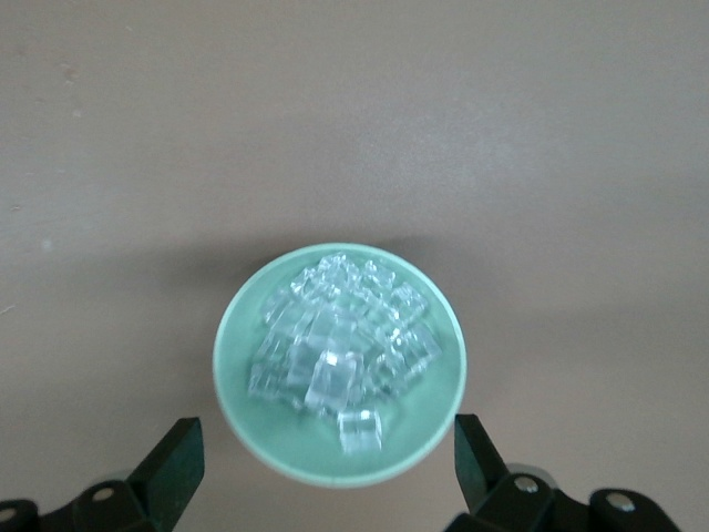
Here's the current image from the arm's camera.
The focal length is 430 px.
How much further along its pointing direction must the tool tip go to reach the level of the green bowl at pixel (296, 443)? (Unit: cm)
Approx. 7.6 centimetres.

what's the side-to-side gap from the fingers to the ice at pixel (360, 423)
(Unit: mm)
14 millimetres right, more or less.

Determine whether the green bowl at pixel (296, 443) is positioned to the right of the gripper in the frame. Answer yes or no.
No.

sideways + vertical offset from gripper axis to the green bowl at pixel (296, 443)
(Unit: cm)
It's 2.3 centimetres left and 5.0 centimetres down.

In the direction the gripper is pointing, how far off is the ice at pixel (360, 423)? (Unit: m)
0.081 metres along the approach axis.

